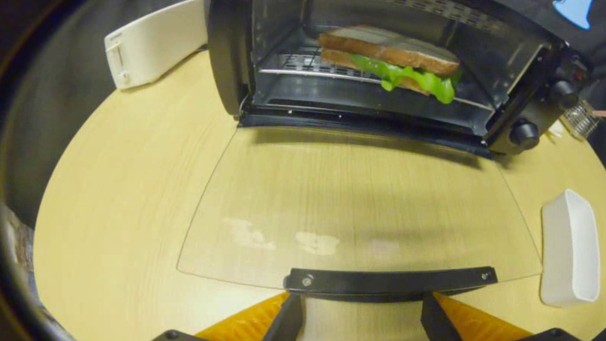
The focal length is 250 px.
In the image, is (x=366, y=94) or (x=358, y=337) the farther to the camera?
(x=366, y=94)

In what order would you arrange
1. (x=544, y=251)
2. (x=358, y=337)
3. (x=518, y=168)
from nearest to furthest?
(x=358, y=337) < (x=544, y=251) < (x=518, y=168)

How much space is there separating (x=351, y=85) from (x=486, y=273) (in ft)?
0.898

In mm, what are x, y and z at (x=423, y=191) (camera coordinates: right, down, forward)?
(110, 21, 207)

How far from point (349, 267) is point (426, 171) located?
13.8 centimetres

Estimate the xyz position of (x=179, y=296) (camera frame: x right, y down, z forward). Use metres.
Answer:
(-0.102, 0.099, 0.145)

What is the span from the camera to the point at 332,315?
0.135 meters

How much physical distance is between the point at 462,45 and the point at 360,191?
11.95 inches

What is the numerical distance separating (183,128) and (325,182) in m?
0.200

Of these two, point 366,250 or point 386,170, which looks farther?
point 386,170

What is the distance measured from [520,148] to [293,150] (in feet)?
0.836

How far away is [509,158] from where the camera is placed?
24.4 centimetres

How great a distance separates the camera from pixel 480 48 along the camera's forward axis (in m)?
0.218

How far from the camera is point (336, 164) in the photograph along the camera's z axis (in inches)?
9.11

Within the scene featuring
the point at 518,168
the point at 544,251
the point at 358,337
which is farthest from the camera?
the point at 518,168

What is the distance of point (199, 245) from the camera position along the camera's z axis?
0.574 feet

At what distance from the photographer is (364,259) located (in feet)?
0.536

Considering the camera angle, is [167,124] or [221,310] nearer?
[221,310]

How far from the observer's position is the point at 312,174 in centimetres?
22.3

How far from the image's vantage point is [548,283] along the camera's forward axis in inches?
4.52

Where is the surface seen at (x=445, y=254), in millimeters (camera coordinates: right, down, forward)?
(111, 76, 160)

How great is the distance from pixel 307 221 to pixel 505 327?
15.7cm

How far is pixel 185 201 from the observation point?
205mm
